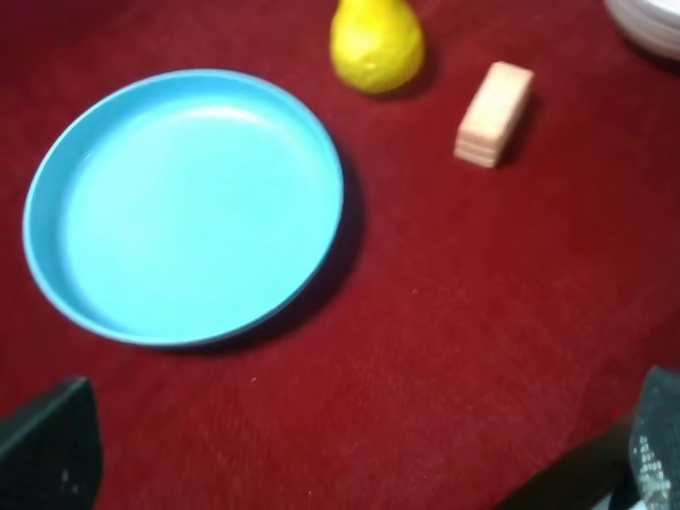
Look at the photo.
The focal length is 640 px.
How wide is the blue plate, so I know how far to open the claw? (Unit: m)
=> 0.211
